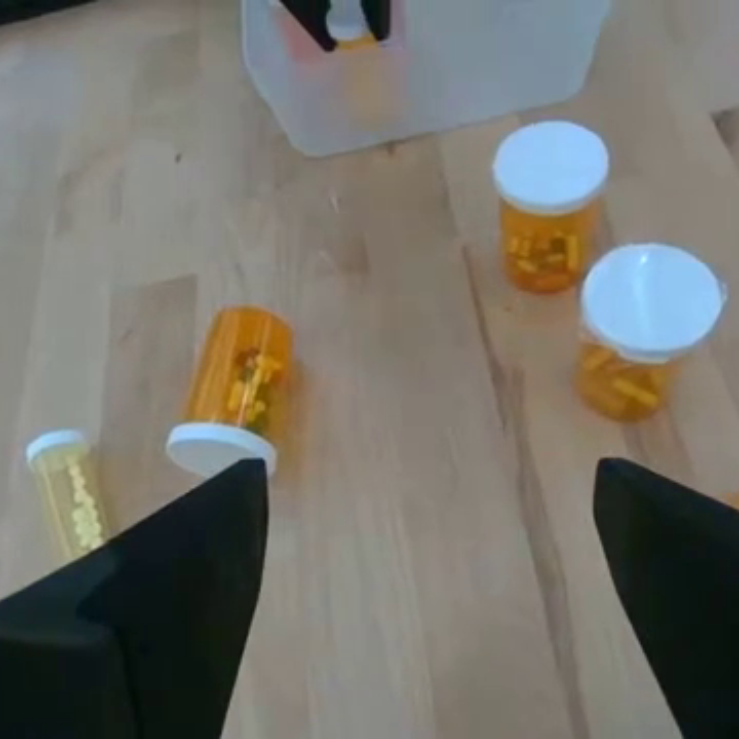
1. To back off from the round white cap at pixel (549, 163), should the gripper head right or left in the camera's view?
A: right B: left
B
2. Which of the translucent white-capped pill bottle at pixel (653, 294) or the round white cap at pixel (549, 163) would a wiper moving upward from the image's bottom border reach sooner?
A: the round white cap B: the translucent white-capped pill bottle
B
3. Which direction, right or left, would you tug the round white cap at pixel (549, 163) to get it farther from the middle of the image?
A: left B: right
B
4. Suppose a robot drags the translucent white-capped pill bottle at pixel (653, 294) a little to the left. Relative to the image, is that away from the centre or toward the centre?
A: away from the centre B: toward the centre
B
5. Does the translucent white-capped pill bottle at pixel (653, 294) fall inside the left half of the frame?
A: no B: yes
A
